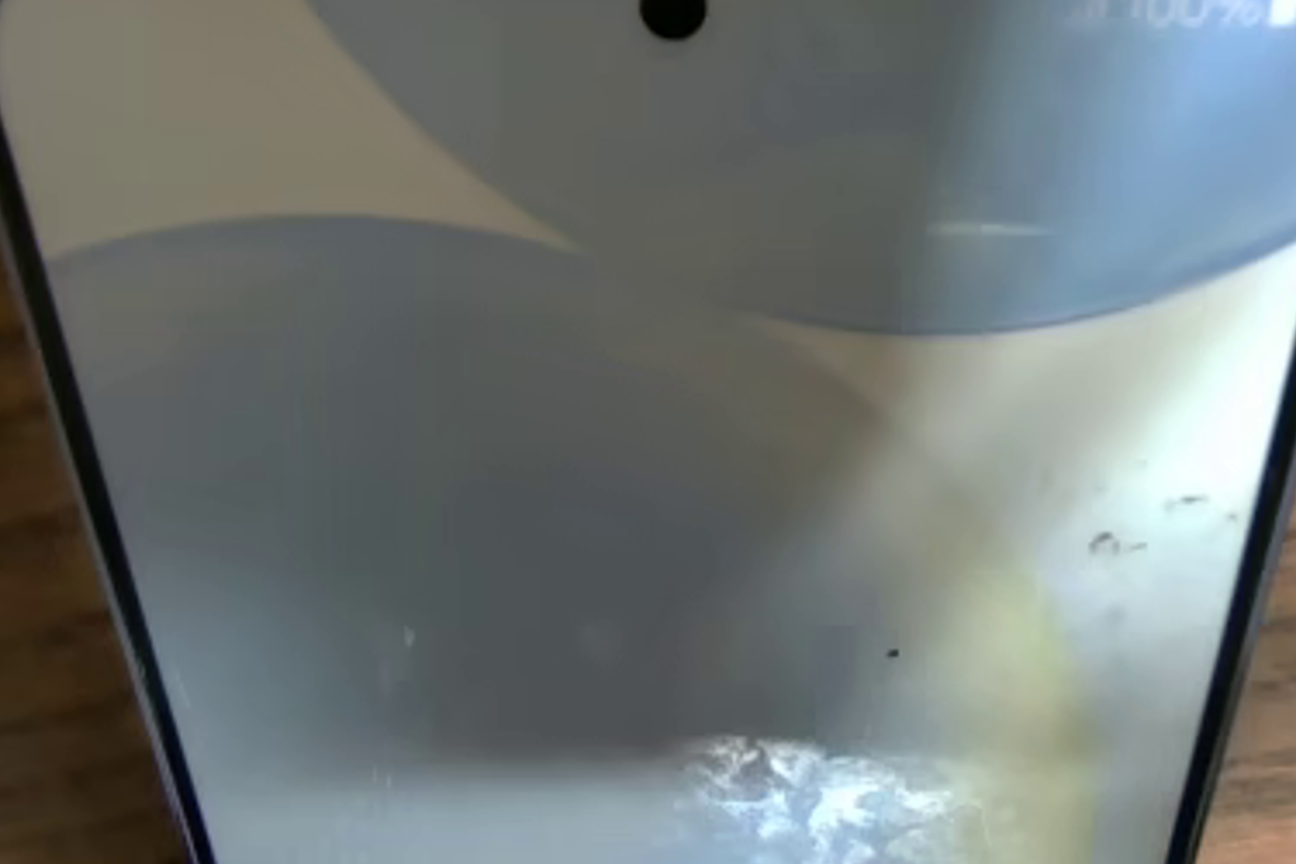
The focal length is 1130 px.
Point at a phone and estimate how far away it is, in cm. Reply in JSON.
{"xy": [686, 281], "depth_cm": 6.3}
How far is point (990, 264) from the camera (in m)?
0.063
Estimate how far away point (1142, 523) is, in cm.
7.1
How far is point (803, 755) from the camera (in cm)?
7.7
